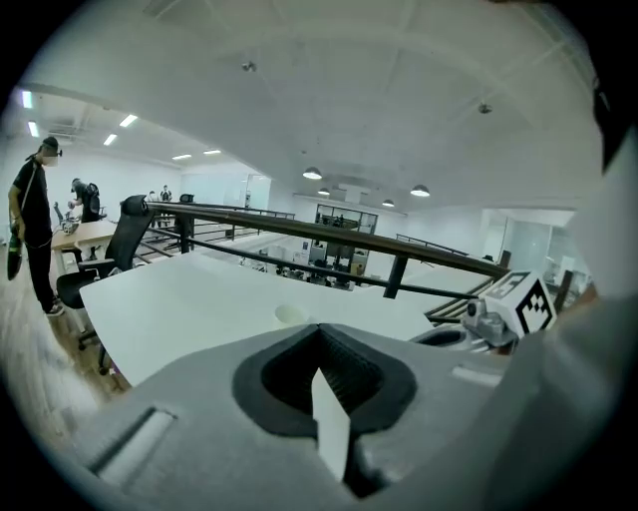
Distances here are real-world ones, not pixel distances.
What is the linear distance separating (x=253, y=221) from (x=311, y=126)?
406.4 centimetres

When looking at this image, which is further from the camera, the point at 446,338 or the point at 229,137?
the point at 229,137

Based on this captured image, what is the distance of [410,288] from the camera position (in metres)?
0.78

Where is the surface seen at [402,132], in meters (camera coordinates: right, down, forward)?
(2.049, -3.001, 2.836)

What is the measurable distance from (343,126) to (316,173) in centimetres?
146.2

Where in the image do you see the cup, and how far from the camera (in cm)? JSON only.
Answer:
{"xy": [290, 314], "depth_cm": 35.1}

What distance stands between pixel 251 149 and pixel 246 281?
157.70 inches

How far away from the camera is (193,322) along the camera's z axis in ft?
1.00

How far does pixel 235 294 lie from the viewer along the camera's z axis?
48.0 centimetres

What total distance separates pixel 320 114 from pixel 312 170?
59.25 inches

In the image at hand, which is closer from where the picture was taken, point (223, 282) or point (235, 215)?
point (223, 282)

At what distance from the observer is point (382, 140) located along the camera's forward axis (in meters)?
3.35

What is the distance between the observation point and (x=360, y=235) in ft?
2.35

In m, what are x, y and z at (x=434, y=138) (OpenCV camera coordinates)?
(2.806, -2.822, 2.591)

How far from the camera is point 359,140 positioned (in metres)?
3.60

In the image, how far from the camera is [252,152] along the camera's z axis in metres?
3.25

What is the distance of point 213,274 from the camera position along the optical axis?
0.57m

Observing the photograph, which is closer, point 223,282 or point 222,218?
point 223,282
